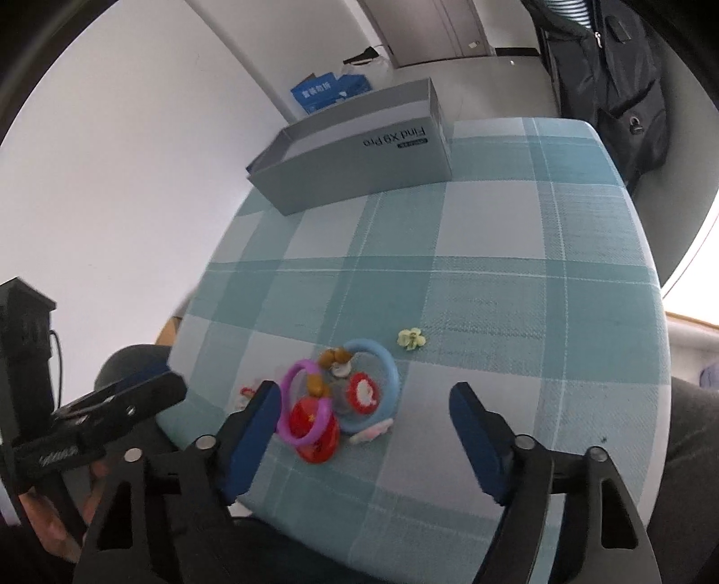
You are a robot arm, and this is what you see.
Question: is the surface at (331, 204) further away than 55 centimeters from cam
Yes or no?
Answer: no

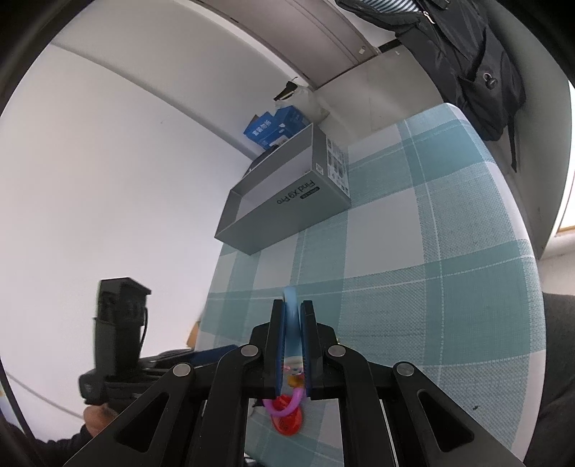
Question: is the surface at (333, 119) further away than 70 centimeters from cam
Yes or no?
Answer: yes

